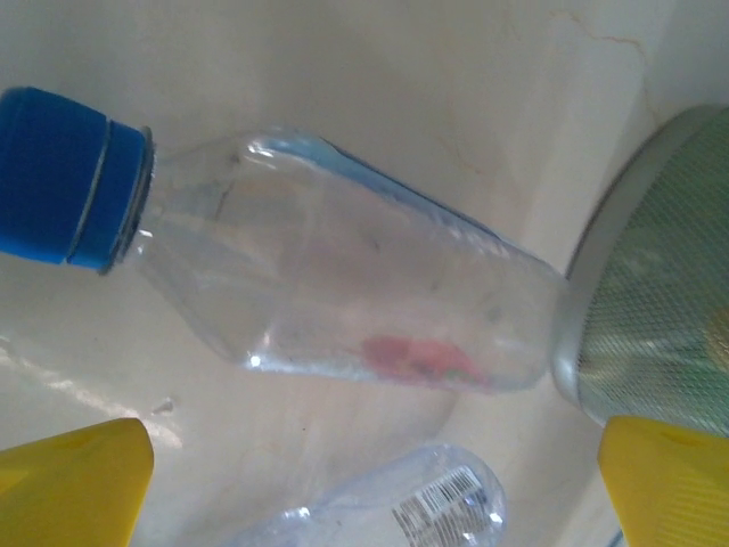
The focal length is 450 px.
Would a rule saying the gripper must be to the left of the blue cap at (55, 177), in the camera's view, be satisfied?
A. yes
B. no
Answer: B
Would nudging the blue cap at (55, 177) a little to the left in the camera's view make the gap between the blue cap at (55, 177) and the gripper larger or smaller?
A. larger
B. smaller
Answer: A
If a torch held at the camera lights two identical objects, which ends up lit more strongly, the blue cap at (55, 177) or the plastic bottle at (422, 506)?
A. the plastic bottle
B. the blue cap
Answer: B
